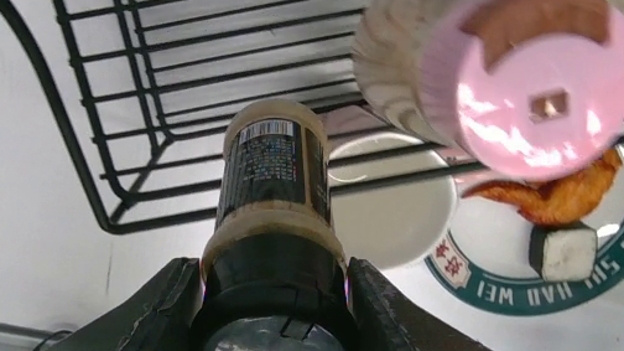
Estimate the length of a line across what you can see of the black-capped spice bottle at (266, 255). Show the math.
Real size ≈ 3.7 cm
Edges: (202, 264), (340, 245)
Size in the image = √((340 − 202)² + (264 − 245)²) = 139 px
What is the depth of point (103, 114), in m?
0.379
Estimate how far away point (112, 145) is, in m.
0.387
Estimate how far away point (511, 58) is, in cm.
12.7
